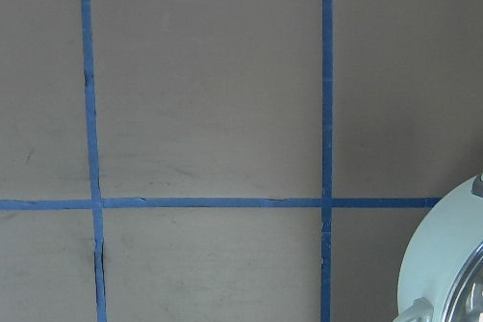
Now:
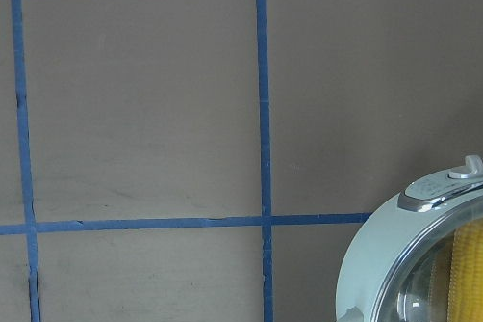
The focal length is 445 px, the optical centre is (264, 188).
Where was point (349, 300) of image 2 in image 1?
[416, 290]
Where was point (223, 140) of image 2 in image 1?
[285, 120]
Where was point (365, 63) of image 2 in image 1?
[438, 38]
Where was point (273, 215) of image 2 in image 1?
[334, 197]
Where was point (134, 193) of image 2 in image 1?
[195, 172]
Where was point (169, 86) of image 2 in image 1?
[232, 64]
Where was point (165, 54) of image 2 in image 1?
[228, 31]
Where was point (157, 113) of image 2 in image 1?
[219, 91]
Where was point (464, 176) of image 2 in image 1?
out of view
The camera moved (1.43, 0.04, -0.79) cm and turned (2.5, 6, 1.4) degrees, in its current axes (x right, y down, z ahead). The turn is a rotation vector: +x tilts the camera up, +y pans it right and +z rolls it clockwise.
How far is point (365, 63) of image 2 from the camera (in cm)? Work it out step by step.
In image 1: (438, 38)
Lens distortion: small
With the camera's turn undone = (438, 38) rotated by (-2.5, -6, -1.4) degrees = (381, 61)
Disparity in x = 381 − 365 = 16 px
Pixels from centre = 381 − 264 = 117 px
Depth = (focal length × move right − pixels from centre × move ahead) ÷ disparity = (445 × 1.43 − 117 × (-0.79)) ÷ 16 = (636.35 − (-92.43)) ÷ 16 = 728.78 ÷ 16 = 45.5 cm
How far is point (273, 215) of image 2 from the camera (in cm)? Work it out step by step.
In image 1: (334, 197)
Lens distortion: small
With the camera's turn undone = (334, 197) rotated by (-2.5, -6, -1.4) degrees = (287, 215)
Disparity in x = 287 − 273 = 14 px
Pixels from centre = 287 − 264 = 23 px
Depth = (focal length × move right − pixels from centre × move ahead) ÷ disparity = (445 × 1.43 − 23 × (-0.79)) ÷ 14 = (636.35 − (-18.17)) ÷ 14 = 654.52 ÷ 14 = 46.8 cm
